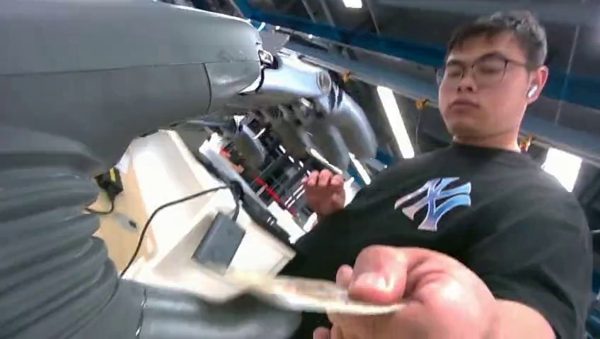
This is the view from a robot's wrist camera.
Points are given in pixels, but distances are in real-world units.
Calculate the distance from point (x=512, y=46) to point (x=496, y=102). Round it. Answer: Approximately 3 inches.
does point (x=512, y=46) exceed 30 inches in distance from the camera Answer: No.
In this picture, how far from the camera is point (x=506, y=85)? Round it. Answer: Approximately 19 inches.
